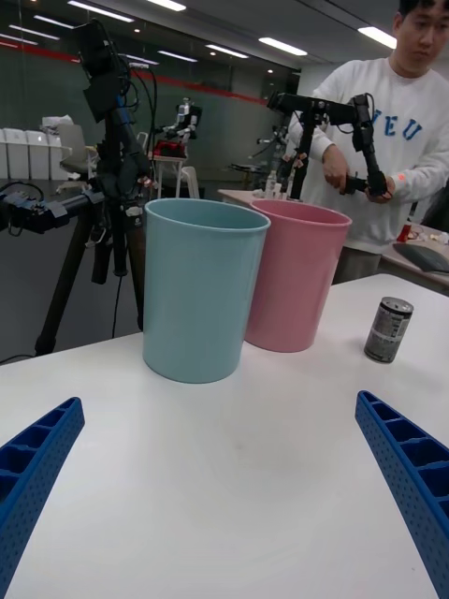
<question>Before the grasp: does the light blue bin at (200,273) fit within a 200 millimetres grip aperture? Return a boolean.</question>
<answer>True</answer>
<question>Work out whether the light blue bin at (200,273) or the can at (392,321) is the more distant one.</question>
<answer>The can.</answer>
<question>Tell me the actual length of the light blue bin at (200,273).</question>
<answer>Around 246 millimetres.</answer>
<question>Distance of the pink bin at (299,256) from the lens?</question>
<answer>Around 500 millimetres.</answer>
